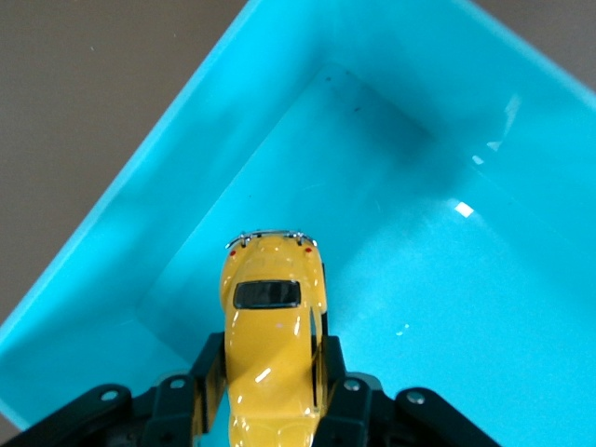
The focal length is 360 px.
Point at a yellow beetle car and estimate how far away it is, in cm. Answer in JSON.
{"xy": [274, 298], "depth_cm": 13.9}
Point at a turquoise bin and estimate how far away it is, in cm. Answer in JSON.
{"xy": [398, 130], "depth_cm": 22.6}
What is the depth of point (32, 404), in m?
0.149
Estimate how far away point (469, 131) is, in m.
0.199
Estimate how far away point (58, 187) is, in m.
0.246
